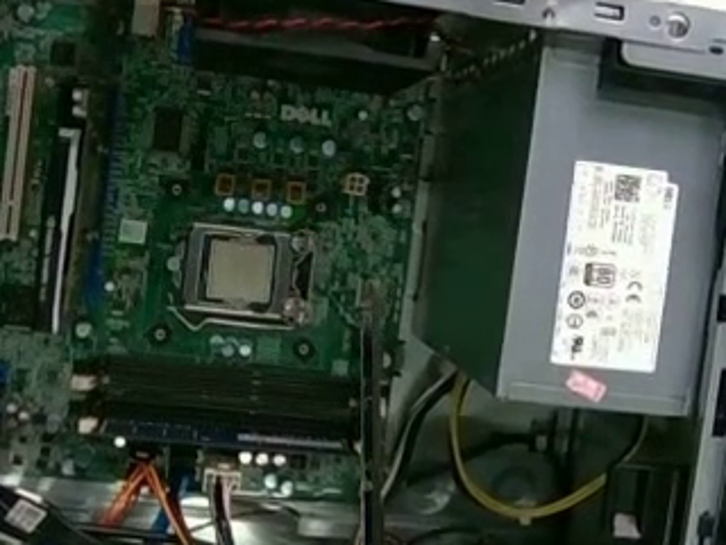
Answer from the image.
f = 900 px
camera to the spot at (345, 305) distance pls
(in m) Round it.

~0.48 m

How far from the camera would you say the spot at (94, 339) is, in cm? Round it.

~46 cm

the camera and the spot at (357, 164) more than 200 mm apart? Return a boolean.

true

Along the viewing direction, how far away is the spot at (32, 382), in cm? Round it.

~45 cm

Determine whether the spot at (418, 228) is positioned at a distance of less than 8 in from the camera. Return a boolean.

false

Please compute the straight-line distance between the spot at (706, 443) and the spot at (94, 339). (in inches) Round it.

~11 in

